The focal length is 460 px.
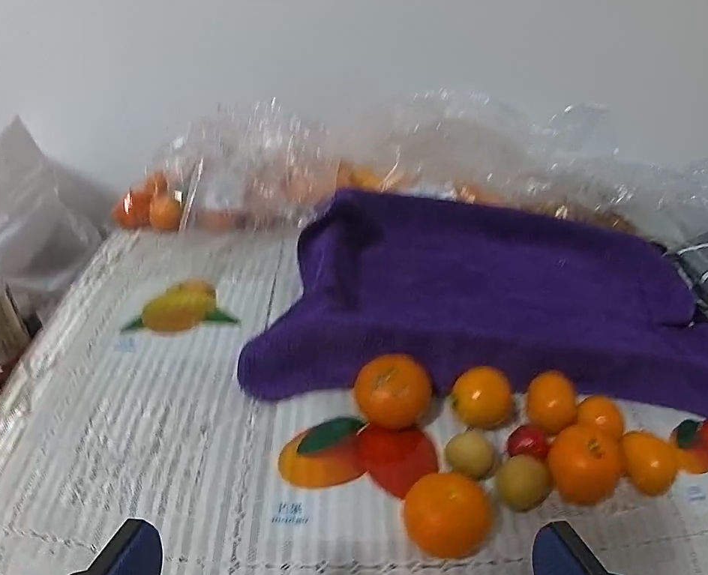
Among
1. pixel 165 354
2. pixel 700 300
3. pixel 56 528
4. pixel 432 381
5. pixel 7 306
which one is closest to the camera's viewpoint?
pixel 56 528

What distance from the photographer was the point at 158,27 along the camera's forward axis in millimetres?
446

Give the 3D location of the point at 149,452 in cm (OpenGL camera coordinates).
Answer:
(-10.9, -8.3, -21.6)

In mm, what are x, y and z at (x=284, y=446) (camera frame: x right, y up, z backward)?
(-36, -81, -227)

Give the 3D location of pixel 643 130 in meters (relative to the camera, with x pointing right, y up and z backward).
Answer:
(0.367, 0.227, -0.494)

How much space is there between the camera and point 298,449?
0.226 metres

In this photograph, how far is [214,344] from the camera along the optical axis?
293mm

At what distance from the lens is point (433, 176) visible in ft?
1.496

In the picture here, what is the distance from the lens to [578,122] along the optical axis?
1.421 feet

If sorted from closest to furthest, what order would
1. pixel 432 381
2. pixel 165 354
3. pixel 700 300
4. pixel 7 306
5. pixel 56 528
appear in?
1. pixel 56 528
2. pixel 432 381
3. pixel 165 354
4. pixel 7 306
5. pixel 700 300

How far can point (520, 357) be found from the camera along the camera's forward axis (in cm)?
25.7

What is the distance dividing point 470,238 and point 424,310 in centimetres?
13.6

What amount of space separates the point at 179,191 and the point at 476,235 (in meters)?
0.282

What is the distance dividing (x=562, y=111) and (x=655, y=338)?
9.95 inches

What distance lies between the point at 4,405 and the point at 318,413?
0.213 m

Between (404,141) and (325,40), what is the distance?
152 mm

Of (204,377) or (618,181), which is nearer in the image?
(204,377)

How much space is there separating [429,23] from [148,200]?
351mm

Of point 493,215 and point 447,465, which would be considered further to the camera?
point 493,215

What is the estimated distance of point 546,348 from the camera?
0.256 m

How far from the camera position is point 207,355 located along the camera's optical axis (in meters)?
0.284

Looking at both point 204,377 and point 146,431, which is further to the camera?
point 204,377

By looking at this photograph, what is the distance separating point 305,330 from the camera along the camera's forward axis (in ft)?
0.839
